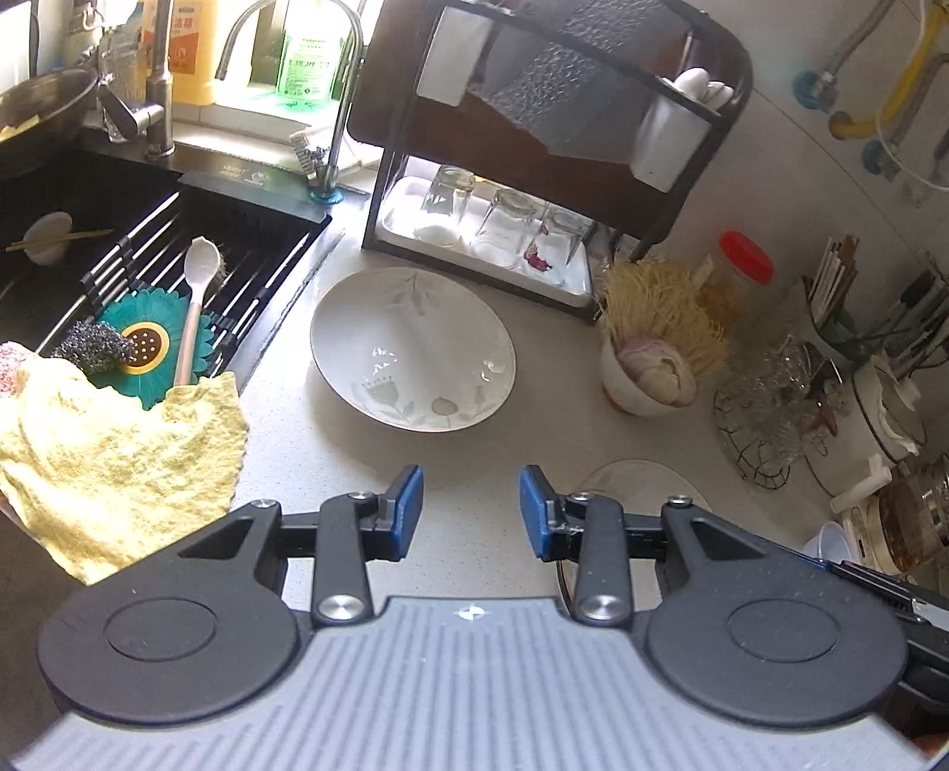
the white ceramic bowl at <403, 344> real width: 184 mm
shallower of the yellow cloth and the white ceramic bowl at <403, 344>: the yellow cloth
straight-line distance the white ceramic bowl at <403, 344> to the yellow cloth at <107, 480>: 293 mm
